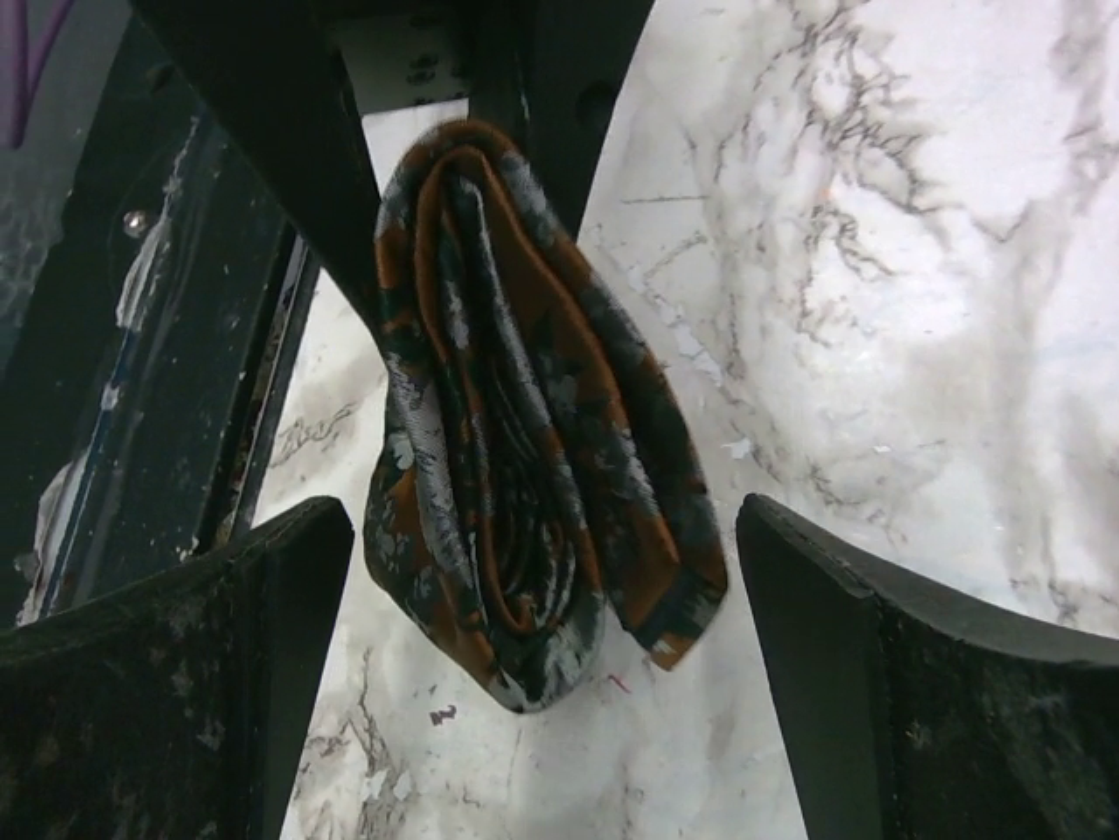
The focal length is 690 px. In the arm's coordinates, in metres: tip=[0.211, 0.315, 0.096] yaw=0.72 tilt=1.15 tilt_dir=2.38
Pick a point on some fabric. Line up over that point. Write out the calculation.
Fabric: pixel (537, 490)
Where the gripper would land: (538, 514)
Offset right in the image ≈ 0.000 m
Offset up in the image ≈ 0.005 m
Image right, in the arm's axes = (cos(yaw), sin(yaw)) = (cos(0.72), sin(0.72)) = (0.752, 0.659)
Image up, in the arm's axes = (-sin(yaw), cos(yaw)) = (-0.659, 0.752)
Move = offset right × image right + offset up × image up = 0.000 × (0.752, 0.659) + 0.005 × (-0.659, 0.752) = (-0.003, 0.004) m
Goal = tip + move = (0.211, 0.315) + (-0.003, 0.004) = (0.208, 0.319) m
Distance to move = √((-0.003)² + 0.004²) = 0.005 m
Lined up before the move (within 0.02 m)? 0.005 < 0.02, so yes
